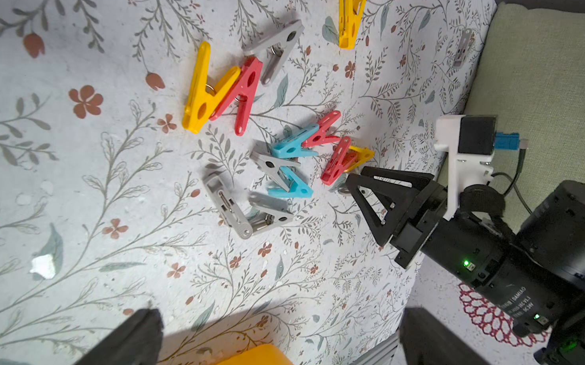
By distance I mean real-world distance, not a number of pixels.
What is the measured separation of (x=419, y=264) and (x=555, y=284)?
0.46 m

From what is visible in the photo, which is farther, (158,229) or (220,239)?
(220,239)

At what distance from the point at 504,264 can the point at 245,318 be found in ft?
0.84

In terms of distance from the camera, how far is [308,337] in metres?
0.41

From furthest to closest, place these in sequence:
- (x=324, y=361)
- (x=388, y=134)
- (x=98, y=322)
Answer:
(x=324, y=361) > (x=388, y=134) > (x=98, y=322)

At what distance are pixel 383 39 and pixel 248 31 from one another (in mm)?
180

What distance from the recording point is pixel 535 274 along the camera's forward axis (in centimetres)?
22.7

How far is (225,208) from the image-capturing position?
0.699 feet

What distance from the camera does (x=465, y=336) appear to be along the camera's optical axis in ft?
2.19

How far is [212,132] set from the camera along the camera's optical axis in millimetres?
204

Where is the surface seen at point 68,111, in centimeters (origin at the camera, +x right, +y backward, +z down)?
(-12.4, -14.4, -3.7)

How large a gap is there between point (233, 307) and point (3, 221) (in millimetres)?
198

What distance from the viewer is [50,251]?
16.0 cm

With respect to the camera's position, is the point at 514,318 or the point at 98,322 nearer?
the point at 98,322

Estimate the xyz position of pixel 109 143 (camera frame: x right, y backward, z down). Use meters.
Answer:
(-0.113, -0.161, -0.023)

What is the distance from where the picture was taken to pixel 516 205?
0.47 meters

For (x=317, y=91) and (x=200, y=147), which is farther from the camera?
(x=317, y=91)

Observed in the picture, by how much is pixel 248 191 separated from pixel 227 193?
3.6 cm

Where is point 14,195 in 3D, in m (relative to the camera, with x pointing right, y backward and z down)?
(-0.150, -0.140, 0.006)

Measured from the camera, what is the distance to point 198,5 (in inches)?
6.63

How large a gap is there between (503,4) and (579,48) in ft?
0.48

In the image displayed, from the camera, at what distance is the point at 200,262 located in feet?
0.77

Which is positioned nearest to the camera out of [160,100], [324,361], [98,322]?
[160,100]
